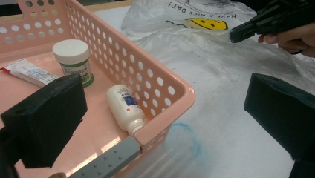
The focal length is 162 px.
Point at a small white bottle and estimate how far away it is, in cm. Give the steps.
Position in the image: (124, 107)
Endpoints: (113, 116), (136, 102)
Size in the image = sqrt((136 - 113)^2 + (116 - 102)^2) = 27 px
Actual size ≈ 3.0 cm
Depth = focal length * actual size / size in the image = 162 * 3.0 / 27 = 18.0 cm
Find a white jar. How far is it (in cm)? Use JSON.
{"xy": [72, 58], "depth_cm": 18.9}
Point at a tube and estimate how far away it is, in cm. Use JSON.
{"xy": [30, 72], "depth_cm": 21.4}
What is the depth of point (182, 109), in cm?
11.8
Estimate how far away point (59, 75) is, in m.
0.238
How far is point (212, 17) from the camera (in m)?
0.470
